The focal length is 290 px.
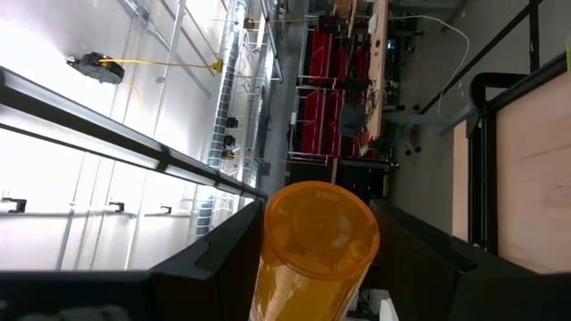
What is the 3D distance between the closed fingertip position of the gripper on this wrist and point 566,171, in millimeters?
507

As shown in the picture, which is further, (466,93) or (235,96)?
(235,96)

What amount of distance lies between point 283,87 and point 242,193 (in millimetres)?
2478

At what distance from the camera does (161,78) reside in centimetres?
317.8

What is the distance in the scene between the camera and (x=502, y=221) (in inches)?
21.61

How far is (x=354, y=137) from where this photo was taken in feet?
11.372

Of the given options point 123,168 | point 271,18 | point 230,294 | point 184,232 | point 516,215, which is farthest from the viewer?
point 271,18

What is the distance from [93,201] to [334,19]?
13.098ft

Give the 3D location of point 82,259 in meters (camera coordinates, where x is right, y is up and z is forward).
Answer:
(-1.799, -0.862, 2.507)

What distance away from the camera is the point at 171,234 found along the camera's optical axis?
3.743 m

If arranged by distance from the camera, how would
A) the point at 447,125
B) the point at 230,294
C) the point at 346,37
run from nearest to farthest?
the point at 230,294 < the point at 447,125 < the point at 346,37

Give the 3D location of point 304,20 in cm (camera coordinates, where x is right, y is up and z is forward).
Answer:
(34.5, 273.0, 550.1)

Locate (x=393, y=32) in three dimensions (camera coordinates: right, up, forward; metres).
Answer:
(1.533, 1.855, 4.088)

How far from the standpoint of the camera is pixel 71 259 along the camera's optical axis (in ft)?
7.864

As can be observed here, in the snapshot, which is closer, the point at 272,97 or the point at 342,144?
the point at 342,144

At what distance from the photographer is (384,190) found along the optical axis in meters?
4.697

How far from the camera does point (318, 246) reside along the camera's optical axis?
9.6cm

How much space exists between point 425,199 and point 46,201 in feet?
11.593

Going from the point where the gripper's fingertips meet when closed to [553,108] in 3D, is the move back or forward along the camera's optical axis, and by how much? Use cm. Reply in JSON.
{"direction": "forward", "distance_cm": 34.3}

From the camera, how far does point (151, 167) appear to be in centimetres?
201.6

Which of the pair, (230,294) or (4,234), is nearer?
(230,294)

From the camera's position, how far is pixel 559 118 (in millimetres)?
439

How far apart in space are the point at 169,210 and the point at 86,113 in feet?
8.092

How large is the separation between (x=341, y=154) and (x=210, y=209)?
7.196 ft

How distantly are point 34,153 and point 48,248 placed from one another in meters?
0.741

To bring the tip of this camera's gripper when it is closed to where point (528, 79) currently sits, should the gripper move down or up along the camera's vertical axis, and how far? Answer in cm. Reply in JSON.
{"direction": "up", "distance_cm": 16.1}

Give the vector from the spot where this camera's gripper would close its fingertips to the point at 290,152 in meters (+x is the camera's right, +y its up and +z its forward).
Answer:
(0.054, 0.180, 4.933)
